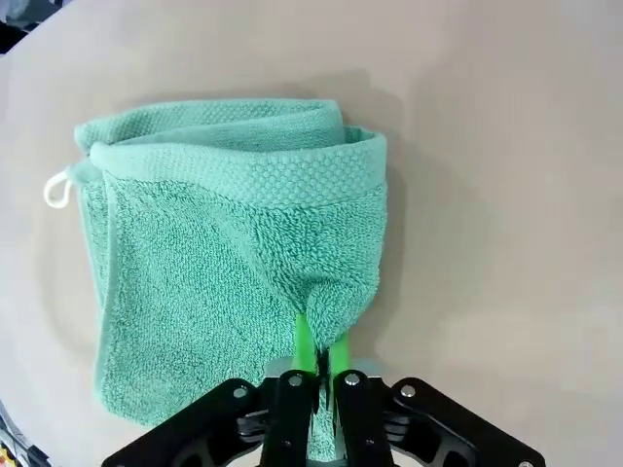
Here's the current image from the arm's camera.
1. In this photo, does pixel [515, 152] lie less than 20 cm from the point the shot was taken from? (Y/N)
Y
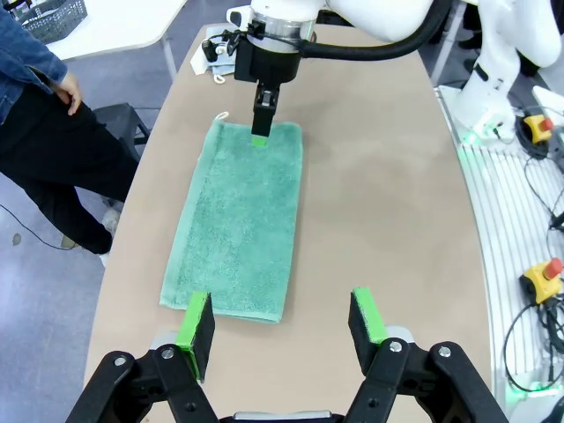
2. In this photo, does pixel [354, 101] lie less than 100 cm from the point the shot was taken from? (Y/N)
Y
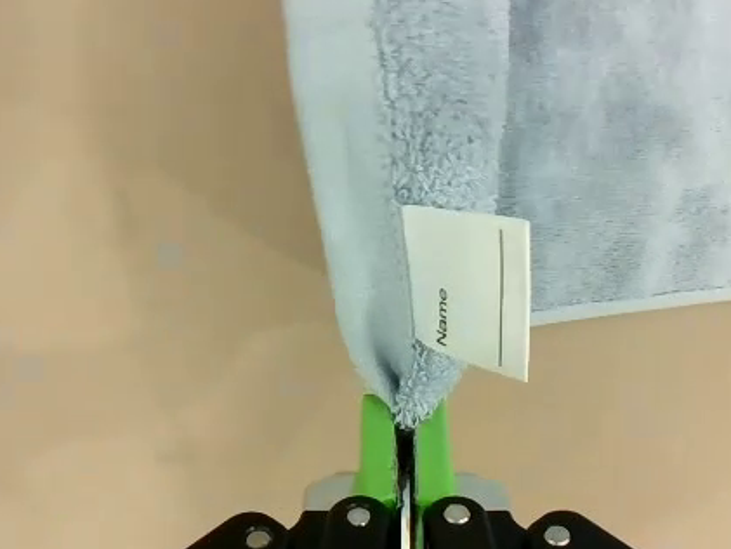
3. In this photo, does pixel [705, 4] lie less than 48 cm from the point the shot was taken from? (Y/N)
Y
